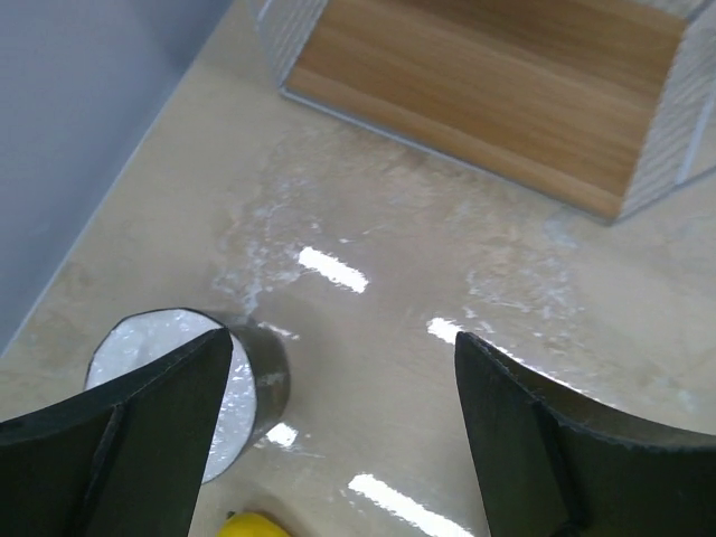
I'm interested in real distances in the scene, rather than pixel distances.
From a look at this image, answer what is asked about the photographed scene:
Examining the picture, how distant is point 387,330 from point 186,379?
0.24 metres

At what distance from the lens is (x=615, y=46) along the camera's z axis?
0.36m

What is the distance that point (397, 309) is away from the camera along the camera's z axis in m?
0.34

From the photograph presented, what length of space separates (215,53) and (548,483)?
0.42 metres

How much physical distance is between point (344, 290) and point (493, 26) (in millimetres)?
257

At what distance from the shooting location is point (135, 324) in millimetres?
242

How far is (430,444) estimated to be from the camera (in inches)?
12.82

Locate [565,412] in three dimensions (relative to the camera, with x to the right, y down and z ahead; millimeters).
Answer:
(38, 26, 81)

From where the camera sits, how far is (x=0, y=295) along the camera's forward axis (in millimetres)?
350

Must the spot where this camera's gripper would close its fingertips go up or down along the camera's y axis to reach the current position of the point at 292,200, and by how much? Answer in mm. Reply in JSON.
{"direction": "up", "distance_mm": 83}

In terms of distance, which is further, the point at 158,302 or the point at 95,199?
the point at 95,199

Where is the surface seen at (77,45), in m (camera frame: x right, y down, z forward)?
(-0.212, -0.167, 0.318)

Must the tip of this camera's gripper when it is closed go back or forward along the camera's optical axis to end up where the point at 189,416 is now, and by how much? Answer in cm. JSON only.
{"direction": "back", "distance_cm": 3.5}

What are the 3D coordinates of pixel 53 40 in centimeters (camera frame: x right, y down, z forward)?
(-21.7, -16.1, 30.0)

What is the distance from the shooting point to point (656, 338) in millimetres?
333

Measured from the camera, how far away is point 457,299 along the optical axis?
0.34 m

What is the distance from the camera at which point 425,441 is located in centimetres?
32.6

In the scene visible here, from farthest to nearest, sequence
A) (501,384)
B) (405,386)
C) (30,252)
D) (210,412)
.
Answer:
(30,252), (405,386), (210,412), (501,384)

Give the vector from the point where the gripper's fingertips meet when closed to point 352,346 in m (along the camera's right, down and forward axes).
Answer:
(-0.001, 0.033, 0.191)

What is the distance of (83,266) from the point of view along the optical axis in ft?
1.17

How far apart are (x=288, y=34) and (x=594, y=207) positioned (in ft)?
0.97

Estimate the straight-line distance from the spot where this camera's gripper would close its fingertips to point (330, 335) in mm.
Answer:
196

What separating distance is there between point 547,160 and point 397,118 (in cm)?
12.5

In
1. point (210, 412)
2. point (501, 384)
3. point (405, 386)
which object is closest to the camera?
point (501, 384)

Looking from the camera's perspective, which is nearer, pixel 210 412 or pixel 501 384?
pixel 501 384

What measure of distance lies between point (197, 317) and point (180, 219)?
0.15 meters
